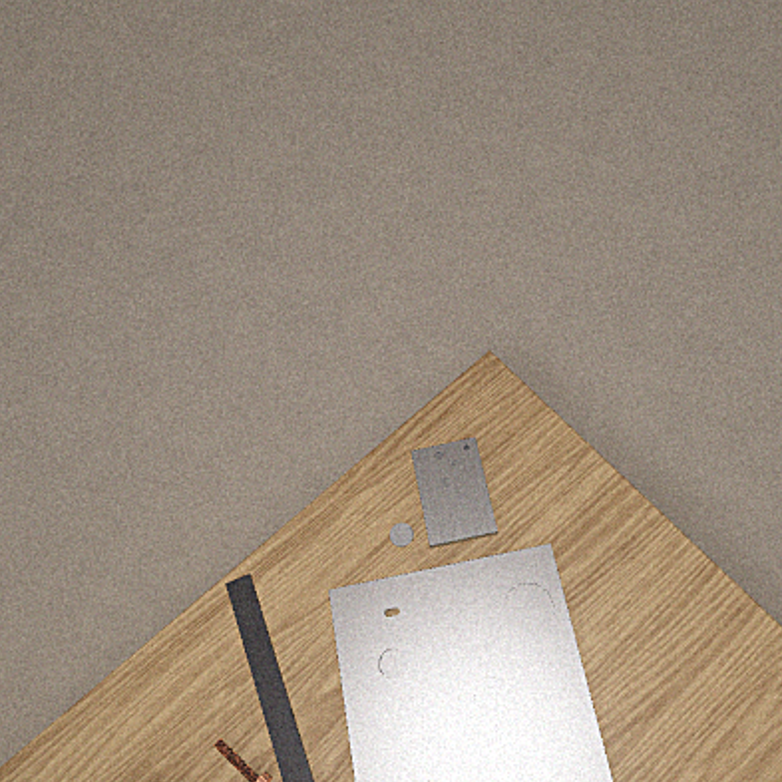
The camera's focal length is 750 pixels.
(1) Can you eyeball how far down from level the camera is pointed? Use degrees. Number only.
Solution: 66
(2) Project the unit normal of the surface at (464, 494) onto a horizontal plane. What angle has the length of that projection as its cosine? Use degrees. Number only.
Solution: 90
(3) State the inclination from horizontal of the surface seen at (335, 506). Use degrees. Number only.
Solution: 0
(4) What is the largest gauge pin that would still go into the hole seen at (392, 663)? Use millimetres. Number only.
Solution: 23
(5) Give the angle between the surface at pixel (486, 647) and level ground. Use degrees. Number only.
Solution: 0
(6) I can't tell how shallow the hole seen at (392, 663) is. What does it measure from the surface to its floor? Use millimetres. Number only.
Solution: 7
